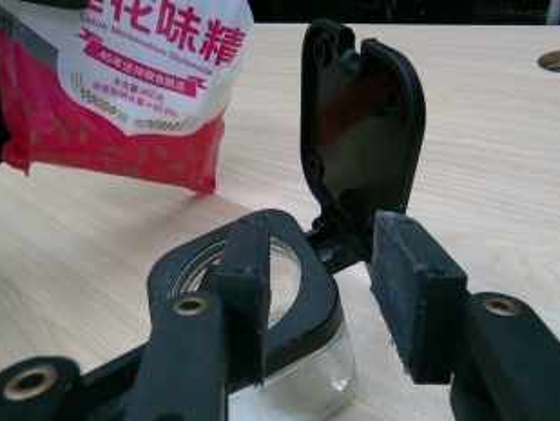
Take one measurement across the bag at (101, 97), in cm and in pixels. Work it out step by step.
Actual size ≈ 14.3 cm
Endpoints: (0, 97), (229, 97)
Size in pixels = 229 − 0 = 229 px
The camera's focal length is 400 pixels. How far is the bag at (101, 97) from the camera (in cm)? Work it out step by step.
Depth = focal length × actual size / size in pixels = 400 × 14.3 / 229 = 25.0 cm
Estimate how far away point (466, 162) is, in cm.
30.7
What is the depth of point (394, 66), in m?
0.104
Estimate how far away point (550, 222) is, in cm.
25.0
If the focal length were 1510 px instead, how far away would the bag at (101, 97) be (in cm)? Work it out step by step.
Depth = focal length × actual size / size in pixels = 1510 × 14.3 / 229 = 94.3 cm
